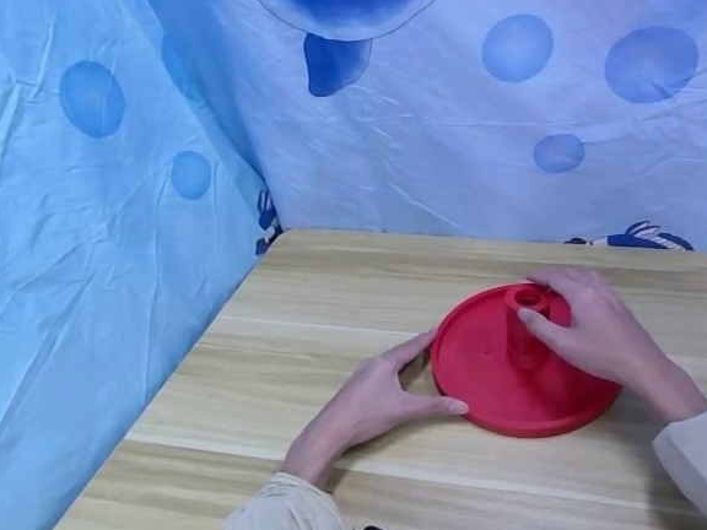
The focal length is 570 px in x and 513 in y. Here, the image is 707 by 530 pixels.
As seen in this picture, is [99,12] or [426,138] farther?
[426,138]

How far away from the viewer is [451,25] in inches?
21.50

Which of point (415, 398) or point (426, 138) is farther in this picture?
point (426, 138)

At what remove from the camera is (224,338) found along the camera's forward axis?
0.701 meters

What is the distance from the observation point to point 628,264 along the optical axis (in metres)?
0.661

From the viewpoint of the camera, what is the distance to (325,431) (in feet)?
1.653

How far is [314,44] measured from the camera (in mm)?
620

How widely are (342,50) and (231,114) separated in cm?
21.8

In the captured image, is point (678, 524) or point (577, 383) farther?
point (577, 383)

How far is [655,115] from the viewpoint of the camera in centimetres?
54.0

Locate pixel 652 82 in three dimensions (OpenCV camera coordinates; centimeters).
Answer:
(29.9, -20.6, 51.8)

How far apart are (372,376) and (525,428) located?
0.149 metres

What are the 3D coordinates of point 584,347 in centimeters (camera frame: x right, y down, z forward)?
(18.3, 7.5, 43.3)

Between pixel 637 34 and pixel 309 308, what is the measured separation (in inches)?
19.39

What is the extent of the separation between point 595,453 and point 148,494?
39.5 centimetres

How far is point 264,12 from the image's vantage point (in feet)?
2.014

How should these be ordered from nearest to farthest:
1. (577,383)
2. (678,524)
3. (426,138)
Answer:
1. (678,524)
2. (577,383)
3. (426,138)

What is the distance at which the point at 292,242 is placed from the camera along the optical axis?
81.8 centimetres

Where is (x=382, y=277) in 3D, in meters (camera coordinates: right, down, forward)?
(0.038, 0.018, 0.736)

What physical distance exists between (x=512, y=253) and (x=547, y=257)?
0.047 m

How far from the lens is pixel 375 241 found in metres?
0.792

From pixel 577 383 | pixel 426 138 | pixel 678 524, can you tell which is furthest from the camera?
pixel 426 138

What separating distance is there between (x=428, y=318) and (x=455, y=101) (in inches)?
10.90
